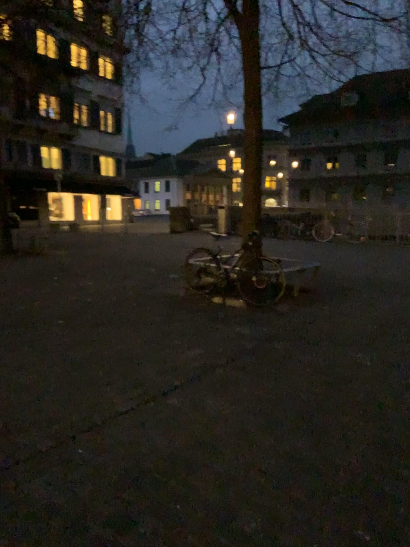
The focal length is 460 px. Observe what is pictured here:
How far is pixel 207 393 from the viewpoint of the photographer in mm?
3246

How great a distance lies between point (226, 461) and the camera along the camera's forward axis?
7.79 feet

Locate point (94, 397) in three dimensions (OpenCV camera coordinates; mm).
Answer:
(-752, 886, 3109)

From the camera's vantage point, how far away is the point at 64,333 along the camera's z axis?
461 cm

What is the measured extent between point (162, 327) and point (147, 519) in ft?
9.88

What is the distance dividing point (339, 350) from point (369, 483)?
2051mm

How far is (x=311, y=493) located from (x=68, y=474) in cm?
117

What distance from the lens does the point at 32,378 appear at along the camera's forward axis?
3.43 metres

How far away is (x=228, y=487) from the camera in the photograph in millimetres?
2156

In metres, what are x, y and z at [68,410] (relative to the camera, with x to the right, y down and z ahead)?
(-0.87, 0.91, 2.91)

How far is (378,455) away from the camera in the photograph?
98.0 inches

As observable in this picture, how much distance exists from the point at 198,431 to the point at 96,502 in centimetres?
80

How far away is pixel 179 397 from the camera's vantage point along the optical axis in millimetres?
3162

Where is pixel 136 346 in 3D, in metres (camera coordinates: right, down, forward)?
(-0.63, 0.73, 4.25)

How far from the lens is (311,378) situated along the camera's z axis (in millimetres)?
3557

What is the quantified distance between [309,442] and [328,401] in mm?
611

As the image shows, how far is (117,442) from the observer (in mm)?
2543
